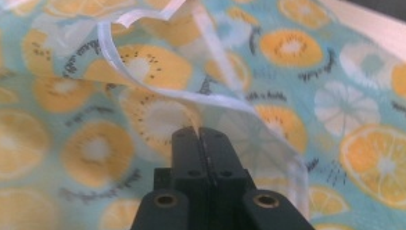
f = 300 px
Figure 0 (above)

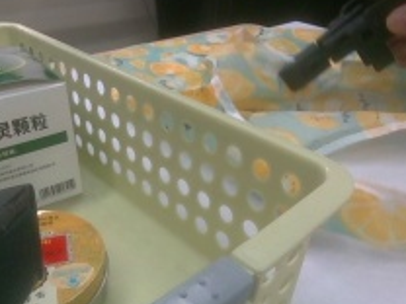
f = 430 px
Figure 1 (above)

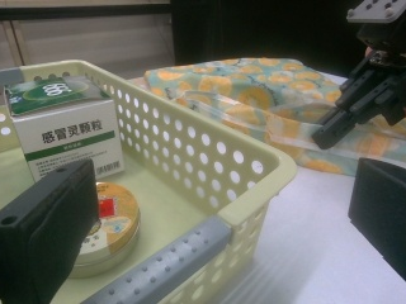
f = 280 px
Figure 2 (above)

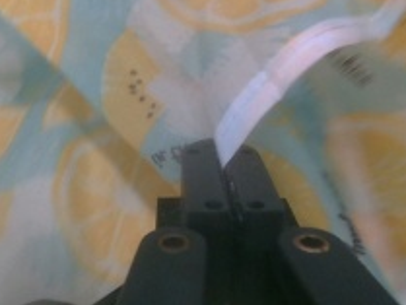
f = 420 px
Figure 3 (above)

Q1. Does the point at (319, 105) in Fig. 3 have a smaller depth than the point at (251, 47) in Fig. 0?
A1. Yep

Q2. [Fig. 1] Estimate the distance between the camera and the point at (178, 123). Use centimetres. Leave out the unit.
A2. 20.7

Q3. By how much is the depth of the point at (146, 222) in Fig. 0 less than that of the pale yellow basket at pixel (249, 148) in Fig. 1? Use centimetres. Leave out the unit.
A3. 11.7

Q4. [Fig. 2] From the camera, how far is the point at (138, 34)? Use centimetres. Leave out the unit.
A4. 161.7

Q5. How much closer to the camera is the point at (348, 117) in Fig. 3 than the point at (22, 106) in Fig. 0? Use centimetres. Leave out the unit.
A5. 3.3

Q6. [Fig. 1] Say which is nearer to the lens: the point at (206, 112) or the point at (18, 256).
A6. point at (18, 256)

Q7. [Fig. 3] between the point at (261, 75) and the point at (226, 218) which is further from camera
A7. point at (261, 75)

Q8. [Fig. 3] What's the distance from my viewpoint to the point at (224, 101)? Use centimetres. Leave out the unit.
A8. 12.5

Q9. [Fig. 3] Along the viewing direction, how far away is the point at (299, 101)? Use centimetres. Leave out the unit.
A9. 14.2

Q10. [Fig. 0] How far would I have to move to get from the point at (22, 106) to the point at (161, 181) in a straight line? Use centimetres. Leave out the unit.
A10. 13.3

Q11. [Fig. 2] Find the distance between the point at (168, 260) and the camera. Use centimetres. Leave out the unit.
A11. 9.3

